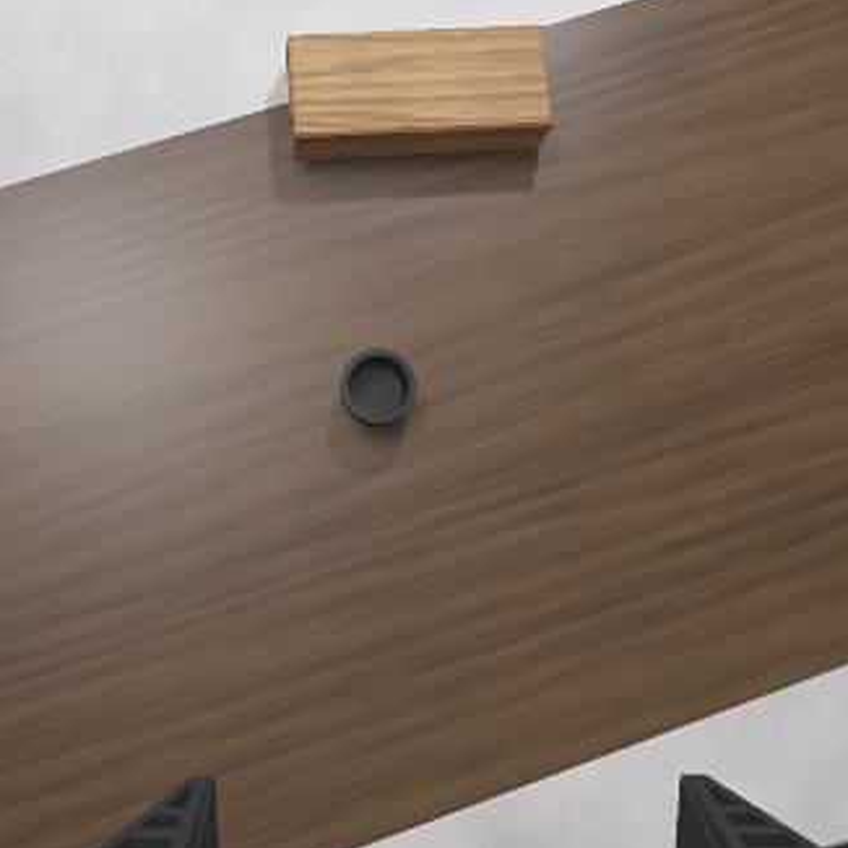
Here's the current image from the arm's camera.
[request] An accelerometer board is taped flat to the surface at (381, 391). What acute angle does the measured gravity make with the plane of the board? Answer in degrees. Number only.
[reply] 90
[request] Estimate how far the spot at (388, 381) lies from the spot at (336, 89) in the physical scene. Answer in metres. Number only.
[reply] 0.123
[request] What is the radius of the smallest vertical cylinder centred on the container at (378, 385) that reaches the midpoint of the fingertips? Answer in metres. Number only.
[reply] 0.126
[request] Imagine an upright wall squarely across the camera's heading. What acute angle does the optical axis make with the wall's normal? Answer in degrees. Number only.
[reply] 79
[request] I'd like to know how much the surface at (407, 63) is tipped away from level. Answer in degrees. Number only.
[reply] 0
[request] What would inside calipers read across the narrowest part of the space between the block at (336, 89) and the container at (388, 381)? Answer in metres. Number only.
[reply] 0.090
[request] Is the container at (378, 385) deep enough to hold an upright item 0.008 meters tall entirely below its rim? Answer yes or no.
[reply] yes
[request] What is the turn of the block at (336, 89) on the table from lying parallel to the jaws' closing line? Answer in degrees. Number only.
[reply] 4
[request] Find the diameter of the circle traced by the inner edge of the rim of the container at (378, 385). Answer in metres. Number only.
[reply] 0.025
